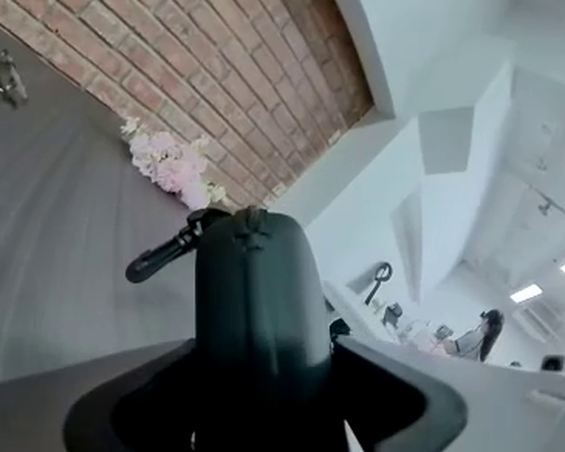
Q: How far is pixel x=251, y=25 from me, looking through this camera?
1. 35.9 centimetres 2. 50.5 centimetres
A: 2
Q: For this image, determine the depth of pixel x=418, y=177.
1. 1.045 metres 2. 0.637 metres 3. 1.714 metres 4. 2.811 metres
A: 1
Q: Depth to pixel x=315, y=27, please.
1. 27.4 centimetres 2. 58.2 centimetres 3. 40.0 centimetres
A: 2
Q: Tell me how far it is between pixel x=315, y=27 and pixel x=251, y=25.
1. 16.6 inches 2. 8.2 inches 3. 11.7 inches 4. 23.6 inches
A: 2
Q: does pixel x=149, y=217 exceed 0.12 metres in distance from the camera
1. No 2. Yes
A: 2
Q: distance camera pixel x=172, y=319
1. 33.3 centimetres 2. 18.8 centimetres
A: 2
